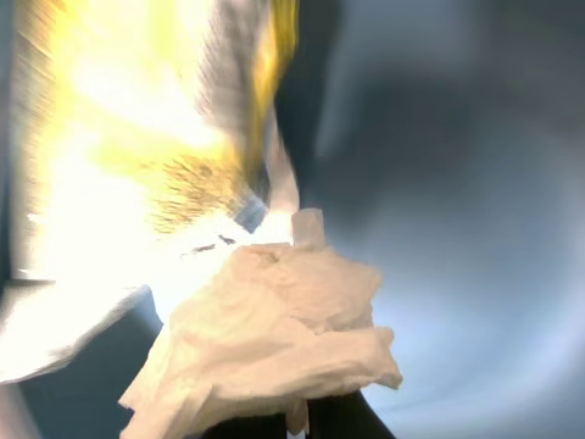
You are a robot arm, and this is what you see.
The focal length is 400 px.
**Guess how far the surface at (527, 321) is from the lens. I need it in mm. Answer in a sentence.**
The surface at (527, 321) sits 133 mm from the camera.

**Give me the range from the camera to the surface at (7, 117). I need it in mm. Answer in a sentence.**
The camera sees the surface at (7, 117) at a depth of 136 mm.

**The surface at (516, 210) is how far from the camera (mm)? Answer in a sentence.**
The image puts the surface at (516, 210) at a depth of 126 mm.

